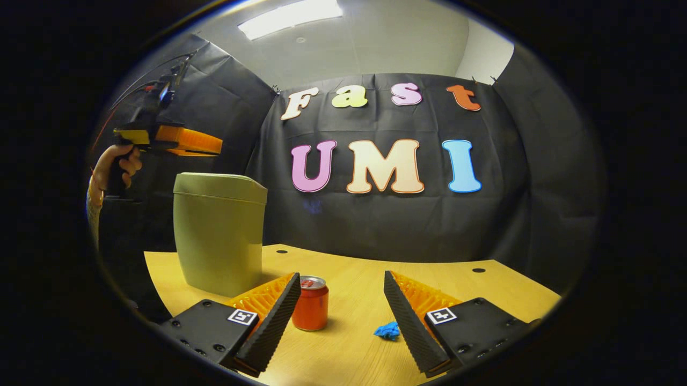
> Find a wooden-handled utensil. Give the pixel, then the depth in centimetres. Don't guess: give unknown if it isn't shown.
unknown
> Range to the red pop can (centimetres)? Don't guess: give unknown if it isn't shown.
~19.0 cm
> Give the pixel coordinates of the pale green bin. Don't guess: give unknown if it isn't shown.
x=220, y=236
